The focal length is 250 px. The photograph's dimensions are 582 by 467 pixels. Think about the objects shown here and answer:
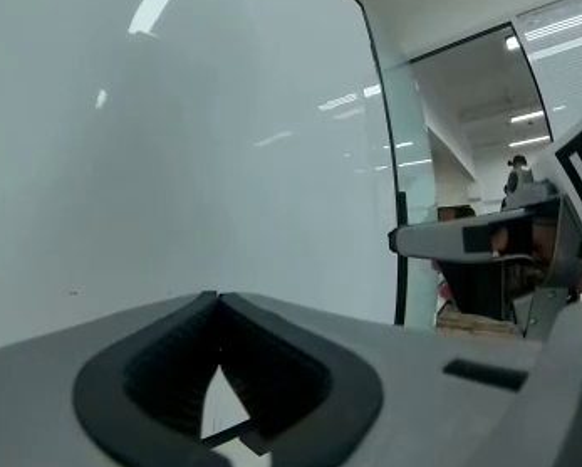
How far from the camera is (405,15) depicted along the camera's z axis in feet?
5.92

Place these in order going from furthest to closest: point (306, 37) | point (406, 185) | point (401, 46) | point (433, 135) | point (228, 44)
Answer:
point (433, 135), point (401, 46), point (406, 185), point (306, 37), point (228, 44)

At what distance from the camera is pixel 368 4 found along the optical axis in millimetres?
1959

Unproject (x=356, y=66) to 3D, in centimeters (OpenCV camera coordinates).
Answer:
(16.6, -36.0, 50.0)

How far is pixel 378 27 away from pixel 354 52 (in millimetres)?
1485

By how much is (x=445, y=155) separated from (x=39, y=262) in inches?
198.71

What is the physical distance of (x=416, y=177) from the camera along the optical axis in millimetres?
1573

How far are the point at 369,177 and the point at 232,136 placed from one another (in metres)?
0.34

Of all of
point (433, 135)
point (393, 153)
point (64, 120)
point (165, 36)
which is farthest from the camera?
point (433, 135)

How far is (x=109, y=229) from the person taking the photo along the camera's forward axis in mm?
168

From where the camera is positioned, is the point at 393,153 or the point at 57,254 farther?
the point at 393,153

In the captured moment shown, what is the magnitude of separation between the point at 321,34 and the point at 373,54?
28.6 centimetres

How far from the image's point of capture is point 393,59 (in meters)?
1.57

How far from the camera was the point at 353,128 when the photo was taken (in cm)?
45.9

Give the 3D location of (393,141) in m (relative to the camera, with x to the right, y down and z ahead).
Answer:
(0.274, -0.223, 0.637)

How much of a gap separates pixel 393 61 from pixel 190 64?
1.92m

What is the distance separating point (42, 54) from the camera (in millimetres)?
103

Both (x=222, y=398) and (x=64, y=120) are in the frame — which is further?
(x=222, y=398)

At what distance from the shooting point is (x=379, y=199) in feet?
1.77

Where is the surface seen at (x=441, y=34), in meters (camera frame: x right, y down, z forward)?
(1.396, -1.536, 1.677)

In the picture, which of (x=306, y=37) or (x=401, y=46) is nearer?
(x=306, y=37)

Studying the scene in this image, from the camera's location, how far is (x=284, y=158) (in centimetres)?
31.4

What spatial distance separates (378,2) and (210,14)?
9.102ft
